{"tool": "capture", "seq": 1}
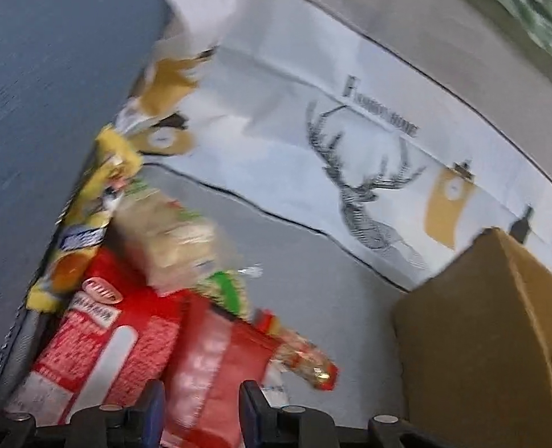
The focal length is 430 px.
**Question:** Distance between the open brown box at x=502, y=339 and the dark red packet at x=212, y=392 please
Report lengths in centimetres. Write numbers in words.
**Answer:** Twenty-one centimetres

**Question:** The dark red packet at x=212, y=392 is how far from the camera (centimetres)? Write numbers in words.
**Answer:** Twenty centimetres

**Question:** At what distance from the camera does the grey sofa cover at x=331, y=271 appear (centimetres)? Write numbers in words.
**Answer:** Thirty-seven centimetres

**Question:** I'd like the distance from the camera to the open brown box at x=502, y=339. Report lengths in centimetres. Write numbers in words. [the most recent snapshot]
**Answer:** Twenty-seven centimetres

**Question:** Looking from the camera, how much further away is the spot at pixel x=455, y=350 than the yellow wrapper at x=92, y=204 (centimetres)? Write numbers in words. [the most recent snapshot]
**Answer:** Eight centimetres

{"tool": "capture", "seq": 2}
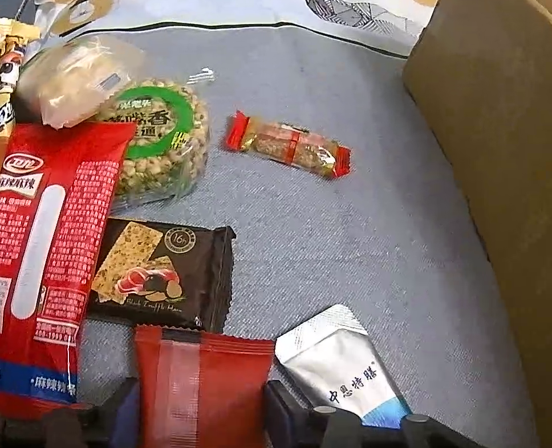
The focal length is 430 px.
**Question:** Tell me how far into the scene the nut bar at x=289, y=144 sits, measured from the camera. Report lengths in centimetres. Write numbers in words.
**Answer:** Twenty-three centimetres

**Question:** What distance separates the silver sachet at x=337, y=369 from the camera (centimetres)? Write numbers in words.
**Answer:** Seventeen centimetres

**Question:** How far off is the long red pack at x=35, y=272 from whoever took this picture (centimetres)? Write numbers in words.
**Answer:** Fourteen centimetres

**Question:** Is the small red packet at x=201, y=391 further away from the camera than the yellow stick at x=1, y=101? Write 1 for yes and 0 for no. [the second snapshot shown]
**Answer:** 0

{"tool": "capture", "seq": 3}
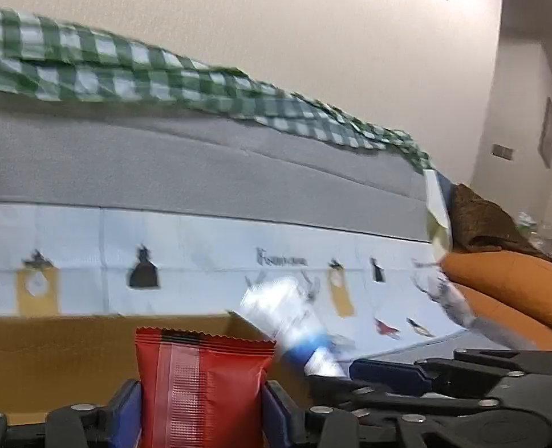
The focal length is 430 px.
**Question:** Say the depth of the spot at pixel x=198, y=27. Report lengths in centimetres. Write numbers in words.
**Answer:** Eighty centimetres

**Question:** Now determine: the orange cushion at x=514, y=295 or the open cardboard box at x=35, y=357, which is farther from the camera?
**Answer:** The orange cushion

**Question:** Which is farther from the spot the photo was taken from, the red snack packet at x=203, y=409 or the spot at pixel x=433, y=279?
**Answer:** The spot at pixel x=433, y=279

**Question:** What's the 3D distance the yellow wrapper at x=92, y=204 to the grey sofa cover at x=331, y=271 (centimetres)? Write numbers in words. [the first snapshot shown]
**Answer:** Twenty-one centimetres

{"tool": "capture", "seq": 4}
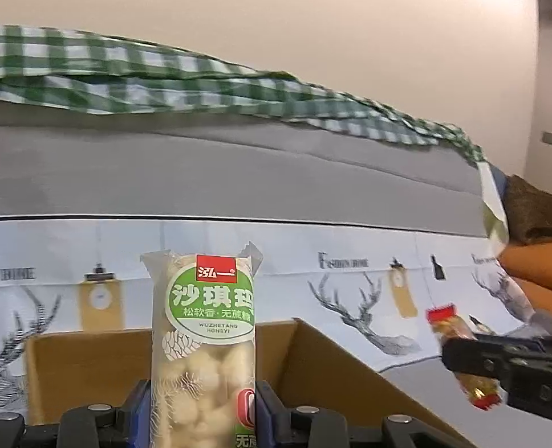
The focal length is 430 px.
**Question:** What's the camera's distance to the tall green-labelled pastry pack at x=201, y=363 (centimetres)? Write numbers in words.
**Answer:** Thirteen centimetres

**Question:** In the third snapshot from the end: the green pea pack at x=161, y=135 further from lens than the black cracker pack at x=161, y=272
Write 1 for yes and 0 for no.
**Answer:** 1

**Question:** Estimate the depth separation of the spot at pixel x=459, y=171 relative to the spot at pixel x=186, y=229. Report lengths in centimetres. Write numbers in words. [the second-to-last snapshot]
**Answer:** One hundred fourteen centimetres

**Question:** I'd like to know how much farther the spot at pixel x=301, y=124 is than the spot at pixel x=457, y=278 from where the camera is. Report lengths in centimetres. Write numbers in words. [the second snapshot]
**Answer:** Four centimetres

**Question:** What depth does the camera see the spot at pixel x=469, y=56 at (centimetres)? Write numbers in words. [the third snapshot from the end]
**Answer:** Twenty-four centimetres

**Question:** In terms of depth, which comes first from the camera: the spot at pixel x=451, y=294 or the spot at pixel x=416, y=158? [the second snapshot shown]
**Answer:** The spot at pixel x=451, y=294

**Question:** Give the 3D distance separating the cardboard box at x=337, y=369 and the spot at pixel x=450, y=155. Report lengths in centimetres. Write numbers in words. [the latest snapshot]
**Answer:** Ninety-two centimetres

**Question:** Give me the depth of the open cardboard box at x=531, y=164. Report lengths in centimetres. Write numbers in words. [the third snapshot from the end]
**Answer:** Twenty centimetres

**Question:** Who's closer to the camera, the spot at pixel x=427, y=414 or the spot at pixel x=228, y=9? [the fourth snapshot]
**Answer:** The spot at pixel x=427, y=414

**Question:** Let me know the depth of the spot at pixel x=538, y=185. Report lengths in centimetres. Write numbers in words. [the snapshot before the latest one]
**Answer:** Two hundred ninety-one centimetres

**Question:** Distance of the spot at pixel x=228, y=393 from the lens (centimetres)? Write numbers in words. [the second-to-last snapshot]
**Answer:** Fourteen centimetres

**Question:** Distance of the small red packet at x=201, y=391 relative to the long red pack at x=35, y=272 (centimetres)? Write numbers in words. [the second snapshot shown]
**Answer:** Eight centimetres

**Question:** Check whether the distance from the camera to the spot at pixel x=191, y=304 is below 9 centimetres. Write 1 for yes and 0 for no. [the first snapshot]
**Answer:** 0

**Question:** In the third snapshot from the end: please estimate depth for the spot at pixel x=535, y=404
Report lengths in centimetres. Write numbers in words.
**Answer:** Nineteen centimetres

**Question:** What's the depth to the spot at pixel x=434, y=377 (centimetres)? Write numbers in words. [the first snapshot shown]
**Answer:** Thirty-one centimetres

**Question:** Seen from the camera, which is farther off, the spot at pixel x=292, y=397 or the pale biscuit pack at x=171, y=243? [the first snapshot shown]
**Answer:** The spot at pixel x=292, y=397

